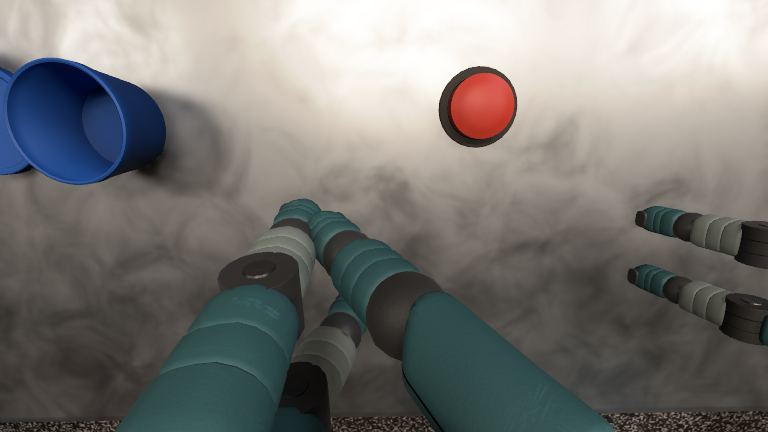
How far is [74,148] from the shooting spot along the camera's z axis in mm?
290

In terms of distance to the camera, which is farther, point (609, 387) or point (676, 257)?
point (609, 387)

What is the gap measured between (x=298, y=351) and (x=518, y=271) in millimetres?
274

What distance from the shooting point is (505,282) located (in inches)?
13.00

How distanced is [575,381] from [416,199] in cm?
26.4

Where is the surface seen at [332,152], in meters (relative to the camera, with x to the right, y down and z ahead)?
(-0.047, -0.058, 0.304)

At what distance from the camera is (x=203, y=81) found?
0.959ft

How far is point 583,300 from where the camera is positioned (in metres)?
0.333

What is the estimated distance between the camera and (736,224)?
0.155m

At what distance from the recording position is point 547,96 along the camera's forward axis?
28.7 cm

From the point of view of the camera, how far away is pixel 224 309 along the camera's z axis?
0.205ft

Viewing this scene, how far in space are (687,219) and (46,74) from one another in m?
0.439

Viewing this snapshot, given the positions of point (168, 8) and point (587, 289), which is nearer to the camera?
point (168, 8)

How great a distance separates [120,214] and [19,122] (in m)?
0.101

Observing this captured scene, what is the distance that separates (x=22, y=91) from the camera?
0.251 m

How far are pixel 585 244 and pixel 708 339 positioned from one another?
17.2 cm

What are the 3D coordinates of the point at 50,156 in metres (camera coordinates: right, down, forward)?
(-0.271, -0.048, 0.270)

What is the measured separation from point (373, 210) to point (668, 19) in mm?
292

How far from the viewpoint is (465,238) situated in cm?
32.0

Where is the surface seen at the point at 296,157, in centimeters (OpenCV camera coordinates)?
(-8.1, -5.4, 30.6)

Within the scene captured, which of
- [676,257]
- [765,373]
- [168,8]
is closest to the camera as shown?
[168,8]

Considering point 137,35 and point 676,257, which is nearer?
point 137,35

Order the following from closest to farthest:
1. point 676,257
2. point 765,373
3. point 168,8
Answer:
point 168,8 < point 676,257 < point 765,373
